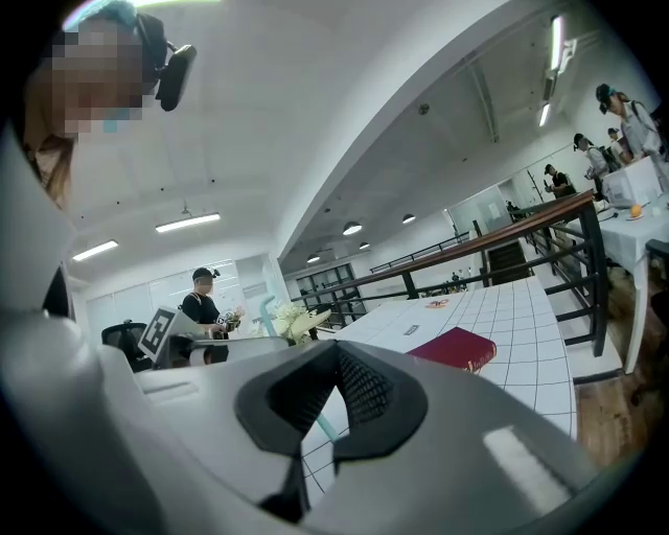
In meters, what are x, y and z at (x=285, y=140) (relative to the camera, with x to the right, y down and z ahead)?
(-0.862, -2.100, 2.209)

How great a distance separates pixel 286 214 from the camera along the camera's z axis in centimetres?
288.5

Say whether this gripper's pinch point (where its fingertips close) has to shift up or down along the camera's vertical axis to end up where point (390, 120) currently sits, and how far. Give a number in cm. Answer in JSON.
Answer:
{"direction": "up", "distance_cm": 125.0}

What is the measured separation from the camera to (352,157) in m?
1.385

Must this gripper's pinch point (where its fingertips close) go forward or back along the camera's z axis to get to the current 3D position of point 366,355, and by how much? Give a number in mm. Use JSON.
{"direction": "back", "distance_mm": 28}

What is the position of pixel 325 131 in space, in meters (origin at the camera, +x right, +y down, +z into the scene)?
(-0.127, -1.515, 1.482)

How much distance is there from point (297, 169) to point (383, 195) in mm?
3177

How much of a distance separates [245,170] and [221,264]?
216.9 cm

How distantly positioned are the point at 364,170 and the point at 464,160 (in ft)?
9.690

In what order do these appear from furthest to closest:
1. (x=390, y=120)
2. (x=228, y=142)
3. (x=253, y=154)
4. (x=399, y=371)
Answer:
1. (x=253, y=154)
2. (x=228, y=142)
3. (x=390, y=120)
4. (x=399, y=371)

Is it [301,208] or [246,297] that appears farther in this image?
[246,297]

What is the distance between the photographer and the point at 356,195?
166.34 inches

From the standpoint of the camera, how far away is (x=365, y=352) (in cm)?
8.1

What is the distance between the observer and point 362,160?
3.047 m

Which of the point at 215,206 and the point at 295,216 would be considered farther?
the point at 215,206

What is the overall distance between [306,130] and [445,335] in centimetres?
256.3

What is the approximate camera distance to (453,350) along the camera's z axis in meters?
0.310

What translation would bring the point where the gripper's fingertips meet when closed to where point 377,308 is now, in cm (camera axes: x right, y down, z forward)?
(31.1, 27.7, 101.9)

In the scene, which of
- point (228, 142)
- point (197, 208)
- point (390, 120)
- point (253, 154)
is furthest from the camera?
point (197, 208)

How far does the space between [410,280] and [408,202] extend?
4.871 meters

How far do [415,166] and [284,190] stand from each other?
3.409 metres

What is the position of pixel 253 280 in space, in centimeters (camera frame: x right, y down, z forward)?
(-206.5, 40.5, 364.4)

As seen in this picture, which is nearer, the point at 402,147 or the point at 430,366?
the point at 430,366

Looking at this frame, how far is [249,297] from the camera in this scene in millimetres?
3532

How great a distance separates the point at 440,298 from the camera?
0.791m

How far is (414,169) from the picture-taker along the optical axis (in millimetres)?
3691

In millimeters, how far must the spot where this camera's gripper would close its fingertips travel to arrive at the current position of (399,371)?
58
